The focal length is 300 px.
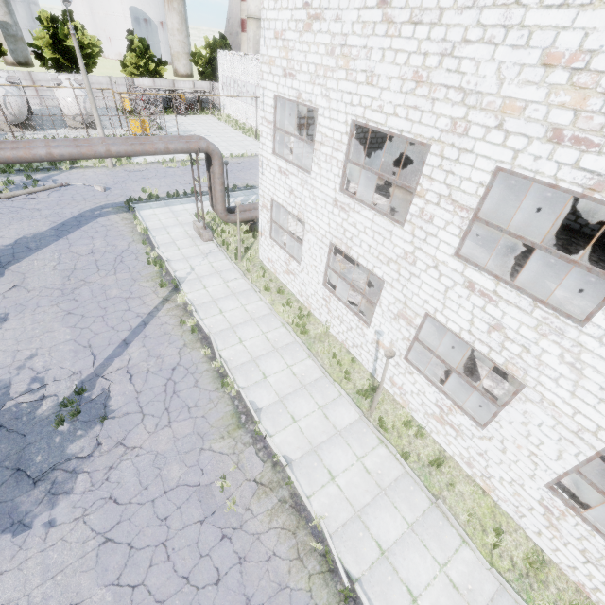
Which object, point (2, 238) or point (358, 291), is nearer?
point (358, 291)

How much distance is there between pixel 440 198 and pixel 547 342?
394 centimetres

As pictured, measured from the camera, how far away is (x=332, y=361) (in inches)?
462

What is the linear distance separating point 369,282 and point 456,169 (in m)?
9.13

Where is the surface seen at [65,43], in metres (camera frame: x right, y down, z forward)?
(-31.51, -34.53, 40.25)

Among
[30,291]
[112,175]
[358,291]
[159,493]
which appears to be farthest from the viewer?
[112,175]

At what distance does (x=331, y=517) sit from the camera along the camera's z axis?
7949 millimetres

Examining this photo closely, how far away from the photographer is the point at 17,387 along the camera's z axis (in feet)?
32.1

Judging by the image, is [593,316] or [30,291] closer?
[593,316]

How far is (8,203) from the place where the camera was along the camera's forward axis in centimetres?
1912

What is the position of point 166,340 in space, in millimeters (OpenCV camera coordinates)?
(-5350, 1510, 11930)

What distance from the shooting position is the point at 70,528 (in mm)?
7238

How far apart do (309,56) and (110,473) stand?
1354 cm

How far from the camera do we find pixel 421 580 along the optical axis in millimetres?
7156

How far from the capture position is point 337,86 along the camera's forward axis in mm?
8922

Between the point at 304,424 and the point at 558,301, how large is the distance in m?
8.20

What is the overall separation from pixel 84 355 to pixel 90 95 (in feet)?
72.9

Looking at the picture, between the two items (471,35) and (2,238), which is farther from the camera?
(2,238)

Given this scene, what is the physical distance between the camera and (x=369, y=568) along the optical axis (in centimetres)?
723

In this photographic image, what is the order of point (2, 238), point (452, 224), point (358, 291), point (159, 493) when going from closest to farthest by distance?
1. point (452, 224)
2. point (159, 493)
3. point (358, 291)
4. point (2, 238)

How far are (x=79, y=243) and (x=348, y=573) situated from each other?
61.9 feet

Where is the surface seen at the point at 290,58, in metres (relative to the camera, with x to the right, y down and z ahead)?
(-0.40, -8.23, 10.19)

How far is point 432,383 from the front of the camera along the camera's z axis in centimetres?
934
